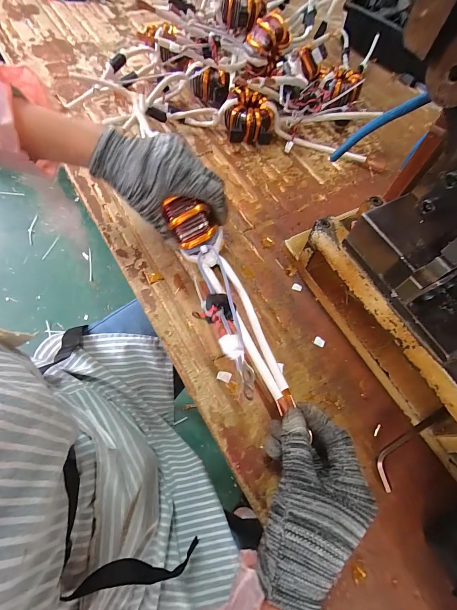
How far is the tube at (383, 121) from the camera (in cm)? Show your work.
Edges: (330, 156), (428, 94)
Physical span ~ 11.5 cm
Span in the image = sqrt((428 - 330)**2 + (156 - 94)**2) = 116 px
Focal length ~ 290 px
Depth = focal length * physical span / span in the image = 290 * 11.5 / 116 = 28.8 cm
